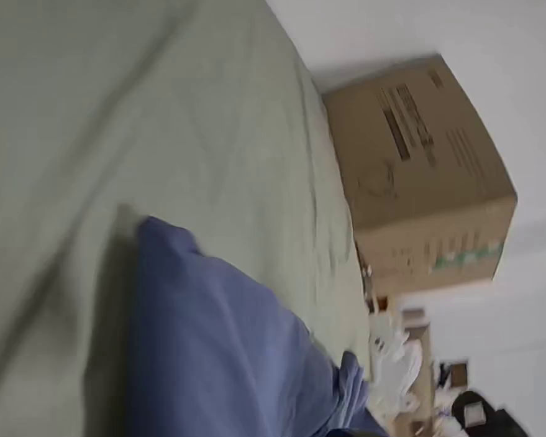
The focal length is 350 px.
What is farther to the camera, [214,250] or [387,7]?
[387,7]

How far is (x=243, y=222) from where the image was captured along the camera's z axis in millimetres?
290

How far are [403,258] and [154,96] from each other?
1030 millimetres

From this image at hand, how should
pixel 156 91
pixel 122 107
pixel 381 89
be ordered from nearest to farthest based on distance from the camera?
pixel 122 107 → pixel 156 91 → pixel 381 89

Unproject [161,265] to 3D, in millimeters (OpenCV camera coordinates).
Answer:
(-44, 18, 135)

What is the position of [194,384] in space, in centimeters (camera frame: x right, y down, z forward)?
(-2.8, 6.3, 12.3)

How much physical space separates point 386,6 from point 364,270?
838 millimetres

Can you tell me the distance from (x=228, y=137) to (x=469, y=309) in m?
3.07

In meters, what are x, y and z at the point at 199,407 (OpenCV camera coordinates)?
(-0.025, 0.072, 0.121)

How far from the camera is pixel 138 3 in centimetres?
24.7

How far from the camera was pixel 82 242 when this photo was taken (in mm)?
130

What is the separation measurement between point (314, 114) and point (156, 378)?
0.88 meters

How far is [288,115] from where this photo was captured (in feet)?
1.95

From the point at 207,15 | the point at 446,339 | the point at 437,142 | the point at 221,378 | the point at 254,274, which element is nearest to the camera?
the point at 221,378

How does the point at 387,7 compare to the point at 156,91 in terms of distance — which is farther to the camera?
the point at 387,7

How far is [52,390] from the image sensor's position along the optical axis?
9.6 centimetres

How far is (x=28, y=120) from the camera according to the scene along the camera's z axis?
0.12 metres

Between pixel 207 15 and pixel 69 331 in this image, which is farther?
pixel 207 15

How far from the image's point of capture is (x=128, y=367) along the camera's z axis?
0.12 m

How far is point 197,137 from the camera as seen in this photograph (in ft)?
0.85

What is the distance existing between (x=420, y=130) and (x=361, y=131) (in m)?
0.19

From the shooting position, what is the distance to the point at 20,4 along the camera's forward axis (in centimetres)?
13.2

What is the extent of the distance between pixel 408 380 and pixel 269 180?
1394mm
